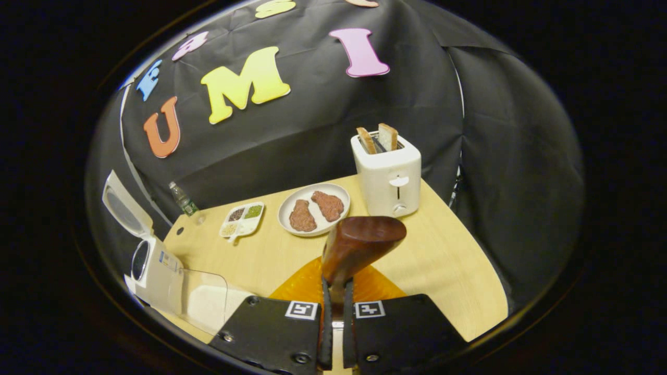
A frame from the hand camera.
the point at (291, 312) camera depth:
0.06 m
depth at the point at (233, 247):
0.40 m
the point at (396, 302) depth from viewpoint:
0.06 m
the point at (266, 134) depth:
0.57 m
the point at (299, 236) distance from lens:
0.40 m
